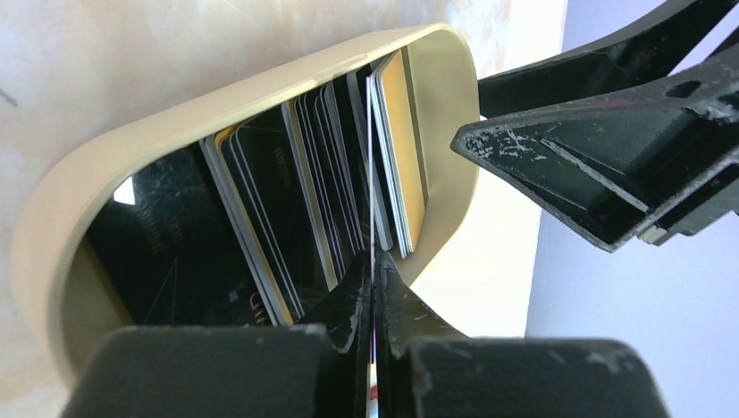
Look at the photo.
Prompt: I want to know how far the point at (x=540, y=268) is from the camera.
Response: Approximately 613 millimetres.

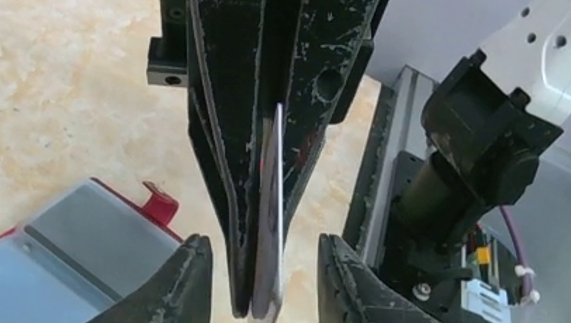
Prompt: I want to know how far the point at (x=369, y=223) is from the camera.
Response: Approximately 506 millimetres.

